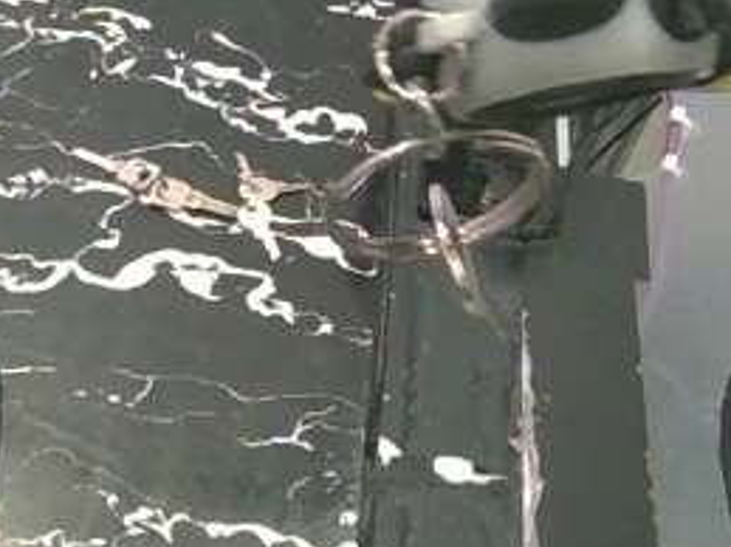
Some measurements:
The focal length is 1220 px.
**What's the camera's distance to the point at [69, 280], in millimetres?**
That's 529mm.

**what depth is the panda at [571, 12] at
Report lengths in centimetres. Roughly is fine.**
Roughly 10cm.

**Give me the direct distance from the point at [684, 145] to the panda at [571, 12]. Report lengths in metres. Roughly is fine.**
Roughly 0.57m.

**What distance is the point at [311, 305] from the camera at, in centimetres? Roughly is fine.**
I'd estimate 54cm.

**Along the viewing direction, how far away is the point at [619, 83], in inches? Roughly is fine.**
4in or so.

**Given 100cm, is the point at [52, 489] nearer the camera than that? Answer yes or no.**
Yes

